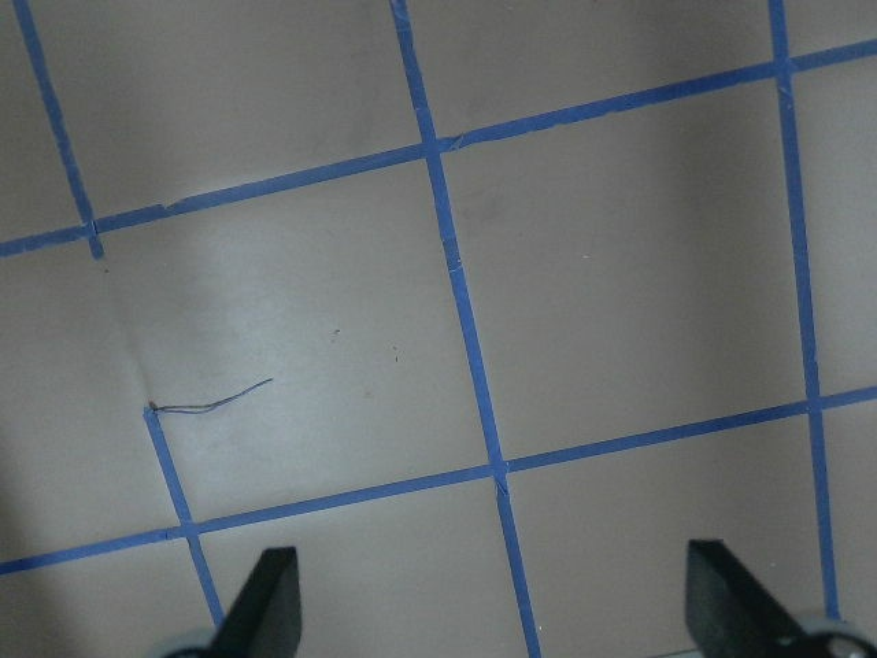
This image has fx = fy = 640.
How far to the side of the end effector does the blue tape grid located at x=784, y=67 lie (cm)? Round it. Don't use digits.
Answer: twenty-one centimetres to the right
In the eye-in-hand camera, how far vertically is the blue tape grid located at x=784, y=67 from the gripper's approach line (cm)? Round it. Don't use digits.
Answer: twenty centimetres up
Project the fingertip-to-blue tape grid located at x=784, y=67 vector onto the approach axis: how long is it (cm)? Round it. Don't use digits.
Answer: twenty-nine centimetres
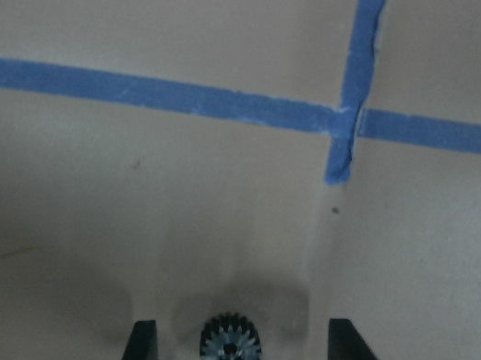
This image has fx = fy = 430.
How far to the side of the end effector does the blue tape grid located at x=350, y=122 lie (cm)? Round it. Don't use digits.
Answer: four centimetres to the right
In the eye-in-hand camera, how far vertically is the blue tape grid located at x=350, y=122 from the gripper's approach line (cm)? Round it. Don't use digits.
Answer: eight centimetres up
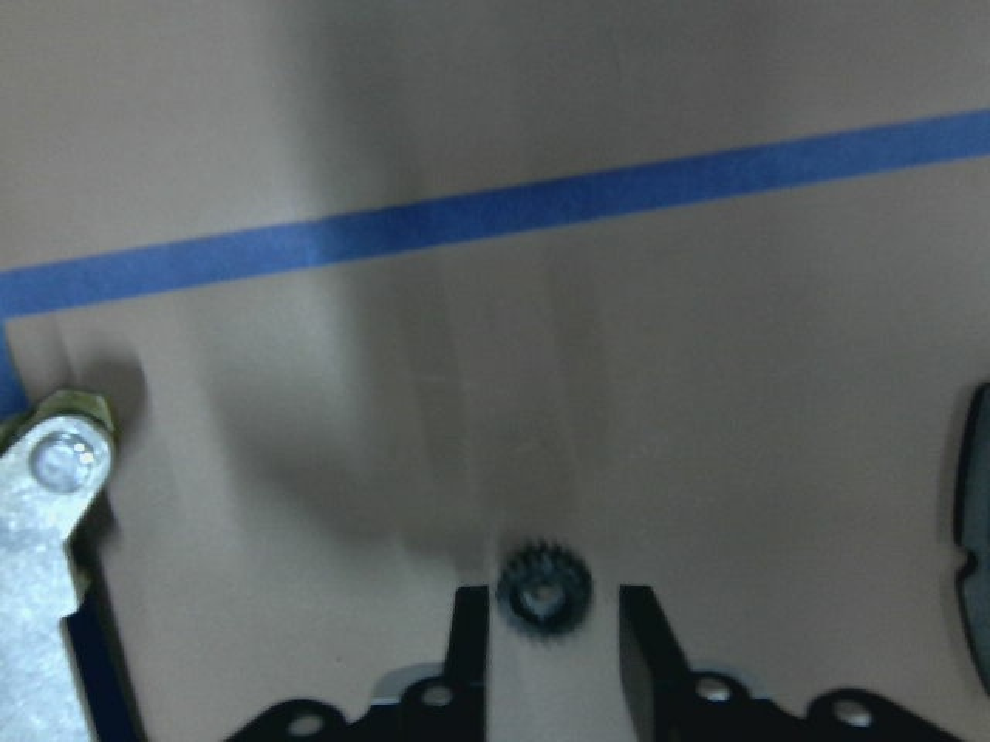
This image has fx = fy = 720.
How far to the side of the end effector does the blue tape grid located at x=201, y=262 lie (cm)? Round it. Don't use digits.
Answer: seven centimetres to the left
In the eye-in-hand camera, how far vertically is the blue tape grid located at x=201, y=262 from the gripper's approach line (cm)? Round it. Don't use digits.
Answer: eight centimetres up
